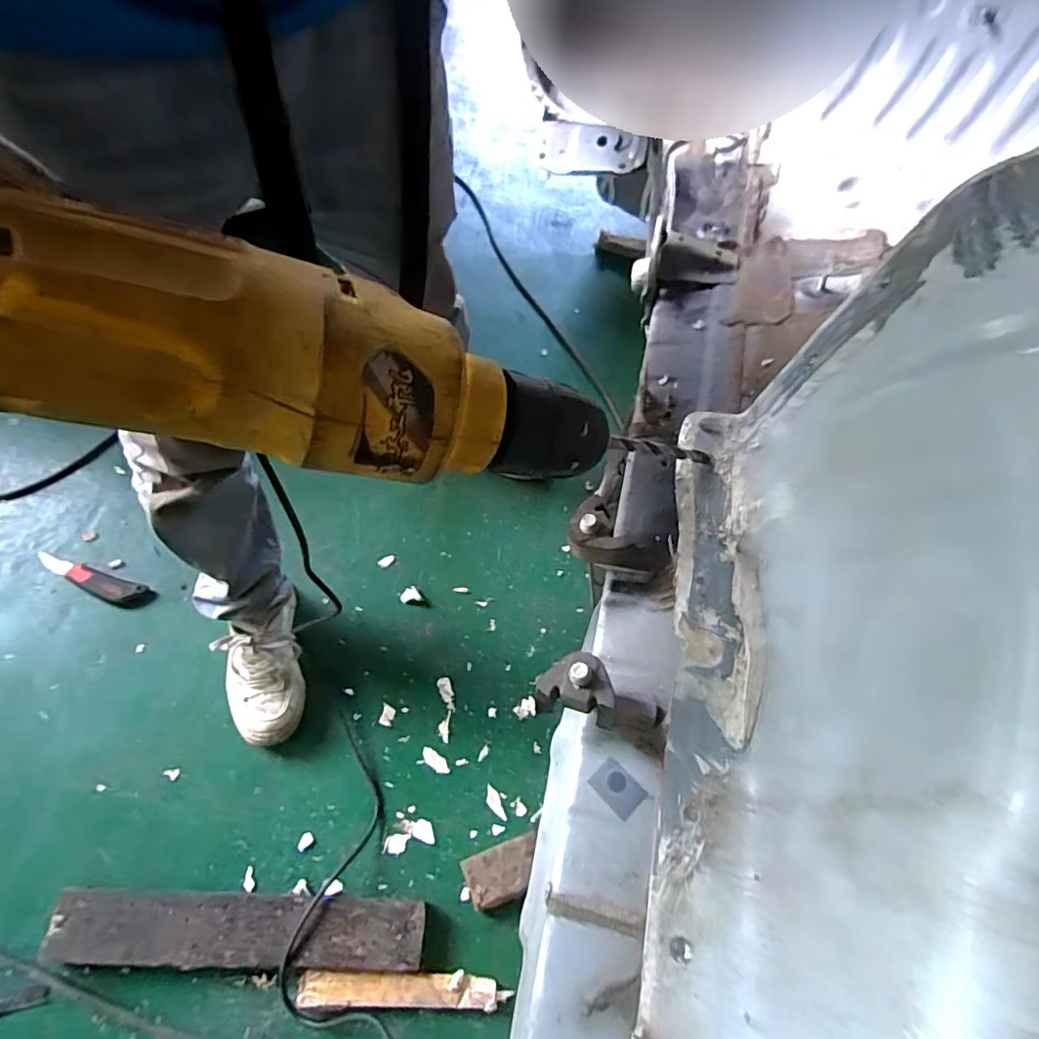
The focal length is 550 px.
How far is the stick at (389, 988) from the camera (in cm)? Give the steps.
Edge pixels: (298, 989), (508, 992)
True size ~ 26.7 cm
Size in the image = sqrt((508 - 298)**2 + (992 - 989)**2) = 210 px
Distance from the camera = focal length * true size / size in the image = 550 * 26.7 / 210 = 69.9 cm
